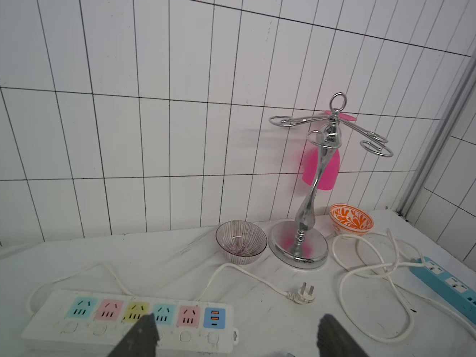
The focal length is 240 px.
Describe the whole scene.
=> A white surface in front of a white tiled wall holds a shiny metal stand with curled arms and a pink item hanging on it, along with a clear fluted cup and a small orange bowl-like dish. A white power strip with colorful labels lies at the left, and a white cable trails across the right side near a teal object. Dark, blurry gripper fingers show at the bottom edge.
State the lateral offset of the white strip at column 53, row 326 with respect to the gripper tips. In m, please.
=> 0.252 m left
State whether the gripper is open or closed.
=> The gripper is open.
